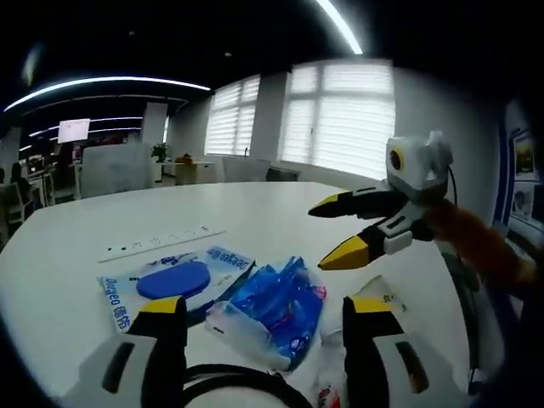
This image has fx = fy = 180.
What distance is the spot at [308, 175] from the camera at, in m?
It's roughly 2.42 m from the lens.

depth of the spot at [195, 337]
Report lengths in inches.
Roughly 6 in.

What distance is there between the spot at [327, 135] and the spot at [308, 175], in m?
I get 0.63 m.

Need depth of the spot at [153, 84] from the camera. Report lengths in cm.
The camera is 299 cm from the spot at [153, 84].

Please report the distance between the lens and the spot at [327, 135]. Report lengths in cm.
Roughly 216 cm from the viewpoint.

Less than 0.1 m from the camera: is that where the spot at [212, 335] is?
No

